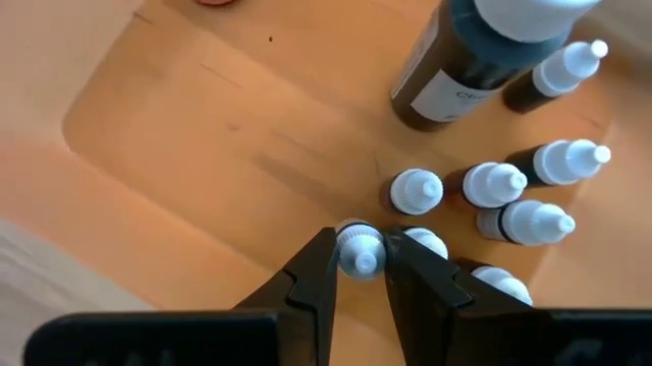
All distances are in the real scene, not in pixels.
Measure the straight-line distance from pixel (286, 28) to pixel (532, 79). Don't use digits. One hundred seventeen millimetres
Do you think pixel (165, 194) or pixel (546, 44) is closer to the camera? Pixel (546, 44)
Depth to pixel (532, 79), please. Don't use digits. One hundred forty-six millimetres
Depth of pixel (107, 299) from the viewer? Don't use digits. One hundred fifty millimetres
